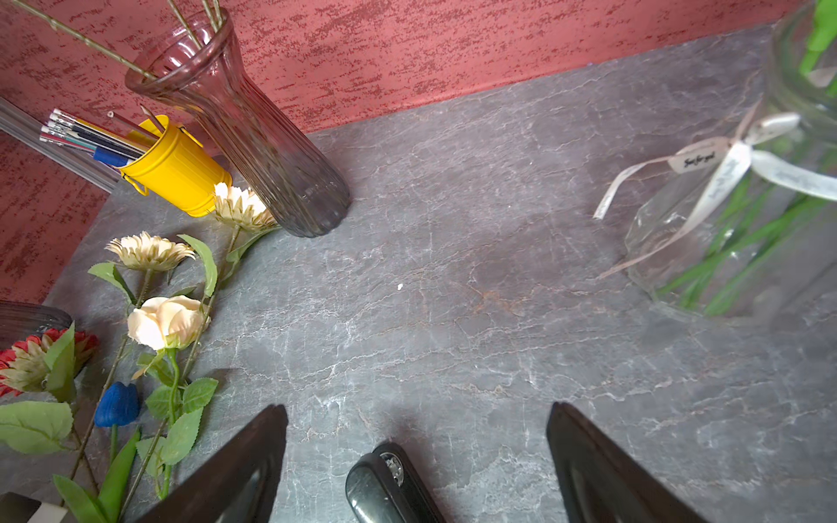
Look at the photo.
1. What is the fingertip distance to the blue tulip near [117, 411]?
43.2 centimetres
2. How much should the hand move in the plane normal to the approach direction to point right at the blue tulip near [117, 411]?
left by 34.1 centimetres; down by 21.1 centimetres
